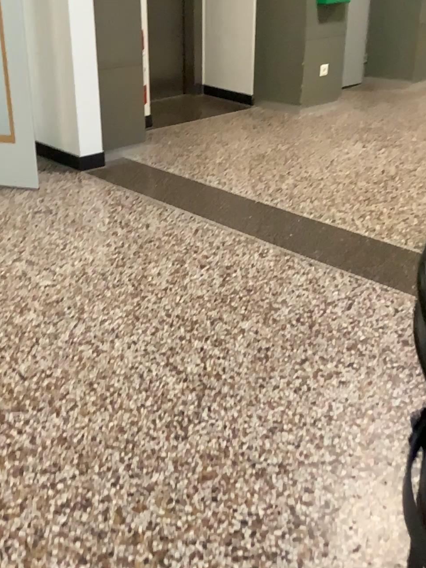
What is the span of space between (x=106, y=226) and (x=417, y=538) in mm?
2933

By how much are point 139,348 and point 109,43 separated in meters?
2.46

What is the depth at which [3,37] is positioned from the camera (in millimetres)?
3551

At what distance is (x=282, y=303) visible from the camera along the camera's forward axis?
2734 millimetres

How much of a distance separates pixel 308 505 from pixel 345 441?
27 centimetres

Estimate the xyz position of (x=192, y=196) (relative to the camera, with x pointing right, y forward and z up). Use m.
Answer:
(-0.11, 3.85, 0.48)

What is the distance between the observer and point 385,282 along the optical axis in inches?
113

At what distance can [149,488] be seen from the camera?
183 centimetres

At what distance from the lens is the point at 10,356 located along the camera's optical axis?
238 cm

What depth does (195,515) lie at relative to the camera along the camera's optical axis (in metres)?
1.74

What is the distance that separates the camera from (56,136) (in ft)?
14.0

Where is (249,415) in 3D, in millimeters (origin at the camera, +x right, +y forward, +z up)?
(105, 2096, -384)

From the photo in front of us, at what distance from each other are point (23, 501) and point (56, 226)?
1.88 metres

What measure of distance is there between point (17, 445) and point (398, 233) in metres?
2.08

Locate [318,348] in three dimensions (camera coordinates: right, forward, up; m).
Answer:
(0.36, 2.43, -0.22)

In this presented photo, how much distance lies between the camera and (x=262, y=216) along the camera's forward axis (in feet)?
11.7

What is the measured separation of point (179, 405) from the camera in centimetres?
214
